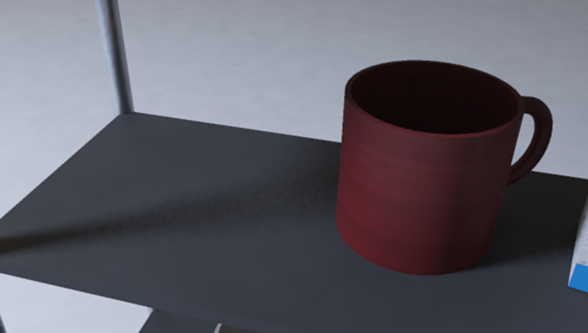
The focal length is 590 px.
The depth of the spot at (472, 130) is 34.6 centimeters.
The distance between the lens and the spot at (570, 285) is 30.5 centimeters.
Of the mug seen at (428, 176) and the spot at (378, 78), the more distant from the viewpoint is the spot at (378, 78).
